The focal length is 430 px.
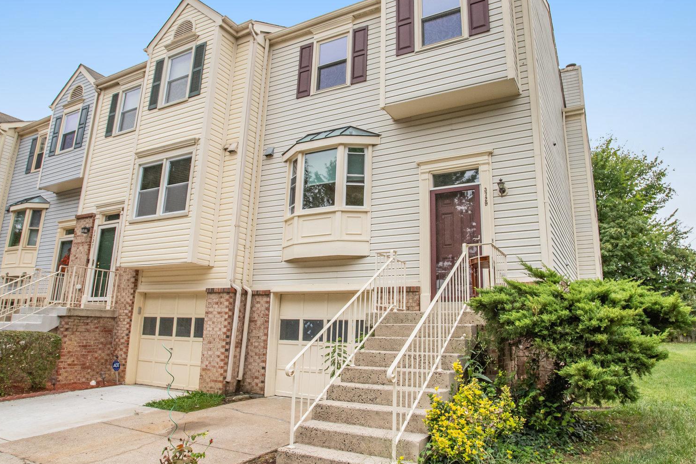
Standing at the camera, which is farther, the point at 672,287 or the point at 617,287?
the point at 672,287

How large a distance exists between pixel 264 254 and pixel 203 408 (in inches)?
140

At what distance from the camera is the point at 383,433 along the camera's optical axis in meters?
4.47

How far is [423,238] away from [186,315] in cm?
632

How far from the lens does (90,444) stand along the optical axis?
5895 millimetres

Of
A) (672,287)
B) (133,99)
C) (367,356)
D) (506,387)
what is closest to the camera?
(506,387)

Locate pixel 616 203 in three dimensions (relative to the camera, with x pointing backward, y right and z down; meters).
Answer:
(-20.93, 13.32, -1.43)

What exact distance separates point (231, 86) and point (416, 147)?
18.2 feet

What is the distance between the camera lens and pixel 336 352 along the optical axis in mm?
7244

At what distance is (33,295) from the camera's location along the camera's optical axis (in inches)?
510

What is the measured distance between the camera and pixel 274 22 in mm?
11942

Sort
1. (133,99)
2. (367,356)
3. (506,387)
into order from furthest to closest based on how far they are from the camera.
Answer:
(133,99) → (367,356) → (506,387)

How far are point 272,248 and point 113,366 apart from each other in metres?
5.14

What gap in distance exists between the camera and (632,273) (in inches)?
807

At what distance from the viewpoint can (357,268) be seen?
9.05 meters

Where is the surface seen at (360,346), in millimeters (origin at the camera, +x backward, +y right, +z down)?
(-6299, 182, 1650)

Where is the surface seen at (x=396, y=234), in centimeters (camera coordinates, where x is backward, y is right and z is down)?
(-873, 98, 4)

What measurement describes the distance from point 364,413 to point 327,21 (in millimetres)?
9388

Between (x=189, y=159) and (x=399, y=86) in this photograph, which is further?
(x=189, y=159)

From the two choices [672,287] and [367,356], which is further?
[672,287]

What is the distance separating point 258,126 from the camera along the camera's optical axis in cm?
1114

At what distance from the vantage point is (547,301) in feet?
15.7

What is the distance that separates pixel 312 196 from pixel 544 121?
198 inches
